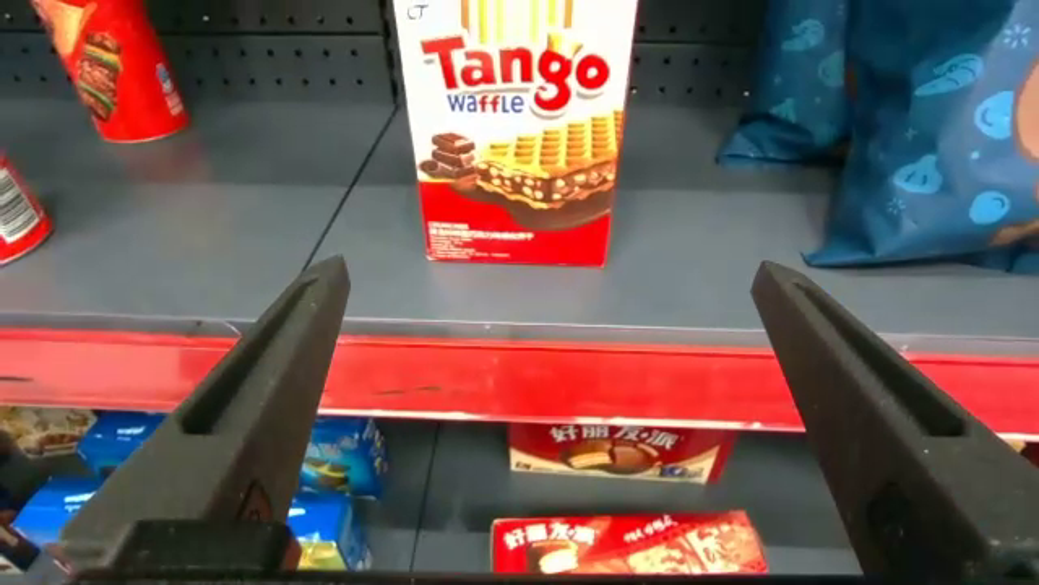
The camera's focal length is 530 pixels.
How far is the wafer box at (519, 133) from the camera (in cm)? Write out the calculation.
Actual size ≈ 10.6 cm
Edge pixels: (411, 133), (622, 133)
Size in the image = 622 − 411 = 211 px
Depth = focal length × actual size ÷ size in the image = 530 × 10.6 ÷ 211 = 26.6 cm
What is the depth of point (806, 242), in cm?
32.1
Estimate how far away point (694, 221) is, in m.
0.34
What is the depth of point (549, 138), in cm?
26.7
